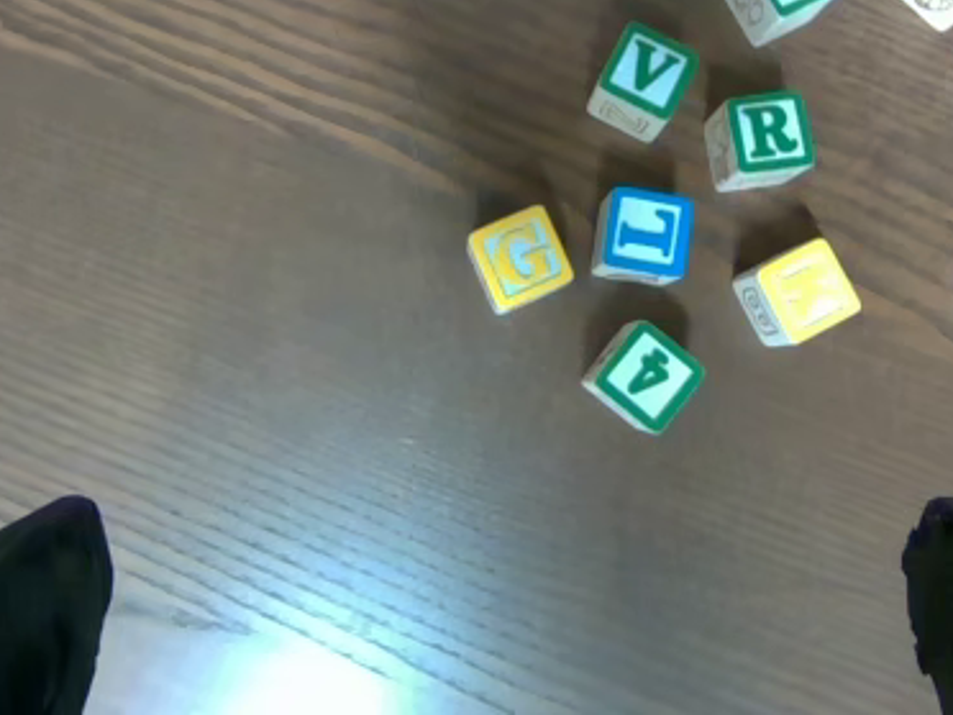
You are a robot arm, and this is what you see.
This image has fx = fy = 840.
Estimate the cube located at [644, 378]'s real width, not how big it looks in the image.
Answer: Approx. 0.033 meters.
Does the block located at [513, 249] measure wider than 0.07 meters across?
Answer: No.
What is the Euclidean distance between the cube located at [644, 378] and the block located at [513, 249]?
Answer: Approx. 0.065 meters.
